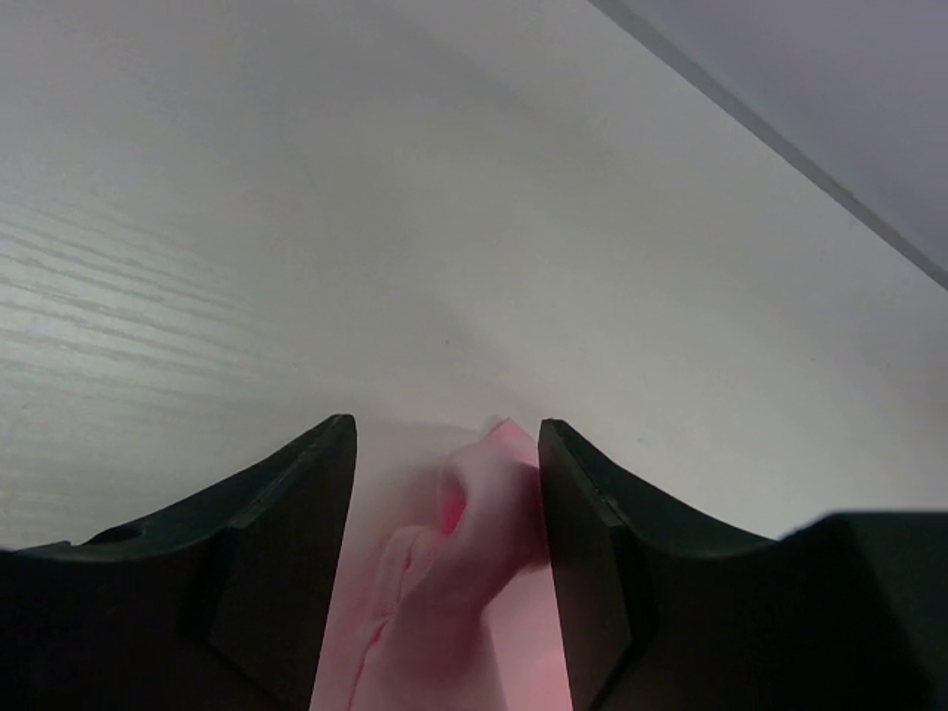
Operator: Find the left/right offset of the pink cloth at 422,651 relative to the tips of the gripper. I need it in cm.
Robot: Left by 0.5 centimetres
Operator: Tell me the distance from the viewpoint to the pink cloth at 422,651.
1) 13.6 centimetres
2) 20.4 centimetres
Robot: 1
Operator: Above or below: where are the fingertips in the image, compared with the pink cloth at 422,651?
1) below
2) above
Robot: 2
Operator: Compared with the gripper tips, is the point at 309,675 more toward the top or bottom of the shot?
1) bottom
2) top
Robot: 1
